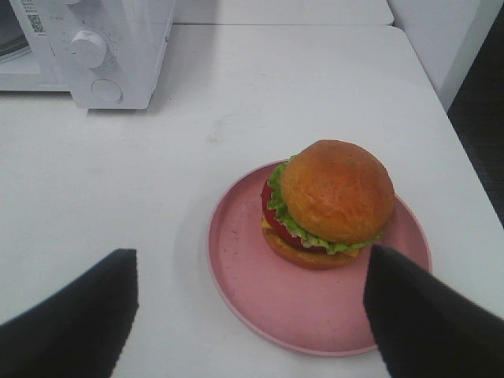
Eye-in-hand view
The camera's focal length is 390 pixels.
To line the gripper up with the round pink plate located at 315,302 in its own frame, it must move 0.166 metres down.
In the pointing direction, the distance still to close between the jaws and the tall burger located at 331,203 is 0.189 metres.
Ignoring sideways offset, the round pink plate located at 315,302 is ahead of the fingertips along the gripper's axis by 0.191 metres.
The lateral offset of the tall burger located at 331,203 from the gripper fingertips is 0.069 metres to the right.
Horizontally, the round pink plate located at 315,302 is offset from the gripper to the right.
